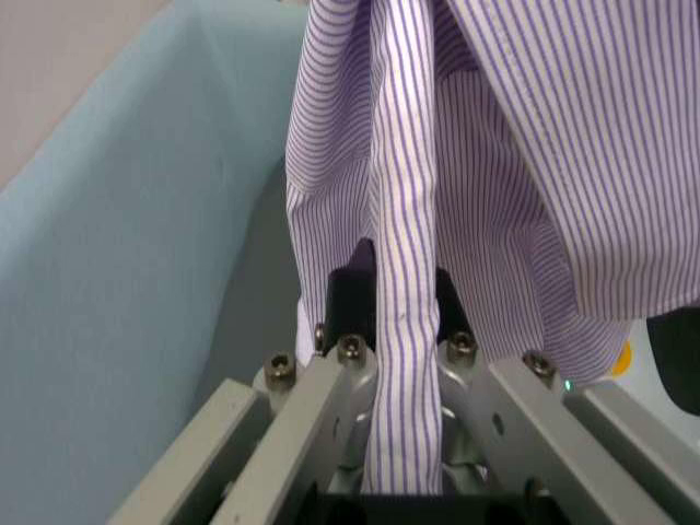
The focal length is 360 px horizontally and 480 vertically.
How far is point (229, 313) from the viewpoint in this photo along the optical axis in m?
0.778

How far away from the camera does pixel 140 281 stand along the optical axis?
0.663 metres

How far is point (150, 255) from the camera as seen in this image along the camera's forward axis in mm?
686

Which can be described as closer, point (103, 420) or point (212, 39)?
point (103, 420)

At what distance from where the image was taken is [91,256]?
0.589m

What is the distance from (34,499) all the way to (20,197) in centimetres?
32.8

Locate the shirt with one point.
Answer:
(525, 164)

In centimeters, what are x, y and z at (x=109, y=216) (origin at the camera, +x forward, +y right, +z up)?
(62.2, -41.9, 6.4)

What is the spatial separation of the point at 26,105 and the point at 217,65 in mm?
419

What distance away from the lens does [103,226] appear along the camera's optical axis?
0.612 m

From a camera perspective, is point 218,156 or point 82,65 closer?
point 82,65

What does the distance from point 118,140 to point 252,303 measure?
0.333m

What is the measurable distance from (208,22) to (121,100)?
292 mm

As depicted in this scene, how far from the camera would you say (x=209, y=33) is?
859mm

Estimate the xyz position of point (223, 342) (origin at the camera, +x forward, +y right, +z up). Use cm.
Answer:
(76.6, -26.7, -12.7)

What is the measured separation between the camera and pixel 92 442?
56.8cm

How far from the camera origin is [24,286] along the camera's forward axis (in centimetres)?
50.8
